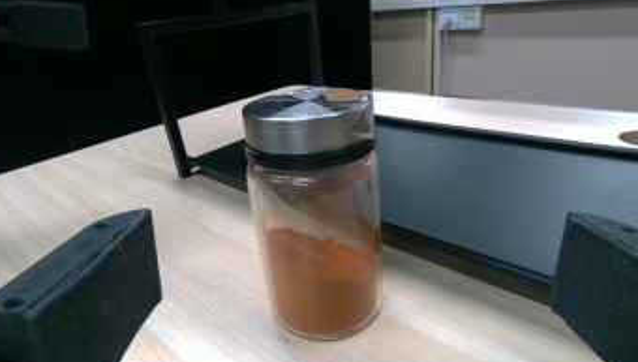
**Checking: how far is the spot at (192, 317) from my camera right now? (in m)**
0.233 m

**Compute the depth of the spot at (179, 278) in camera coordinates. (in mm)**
268 mm

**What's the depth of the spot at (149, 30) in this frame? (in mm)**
394 mm

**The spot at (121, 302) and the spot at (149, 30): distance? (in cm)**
38.2 cm

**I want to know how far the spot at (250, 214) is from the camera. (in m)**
0.342 m

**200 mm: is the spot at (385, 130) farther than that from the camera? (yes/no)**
yes

